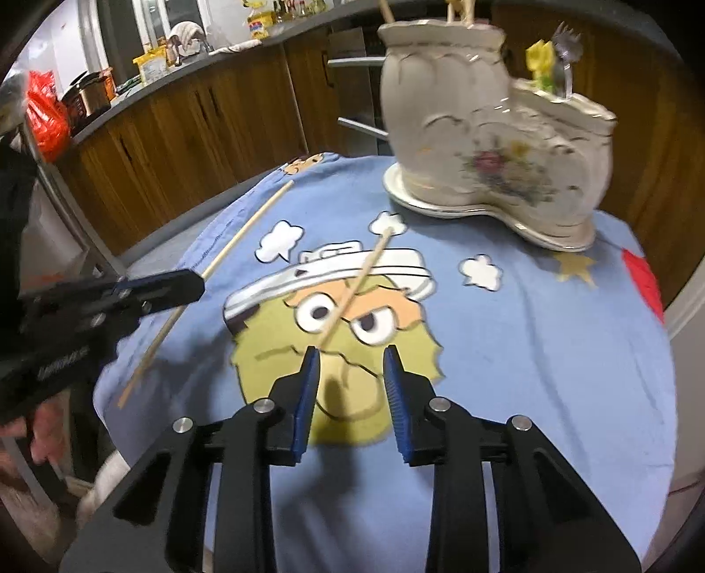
how far away is the blue cartoon-print cloth at (529, 353) from the camera in this shot
12.4 cm.

In terms of distance to the camera, which is greater: the spot at pixel (274, 257) or the spot at pixel (261, 310)?
The spot at pixel (274, 257).

Guess how far the spot at pixel (518, 363) is from the lens.
12.2 cm.

Distance of the spot at pixel (274, 319) from the lens?
16.5 cm.

